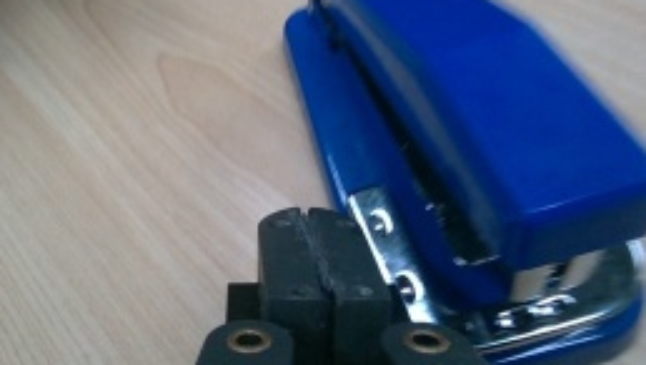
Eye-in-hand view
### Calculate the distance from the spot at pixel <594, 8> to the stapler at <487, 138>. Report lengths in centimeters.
roughly 12.9 cm

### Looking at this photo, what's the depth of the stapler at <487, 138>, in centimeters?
roughly 8.8 cm

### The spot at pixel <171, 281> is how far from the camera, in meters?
roughly 0.143 m

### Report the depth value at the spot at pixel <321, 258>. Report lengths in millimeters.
roughly 86 mm

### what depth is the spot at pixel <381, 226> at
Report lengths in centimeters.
roughly 13.1 cm

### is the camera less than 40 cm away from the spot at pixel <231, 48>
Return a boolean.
true

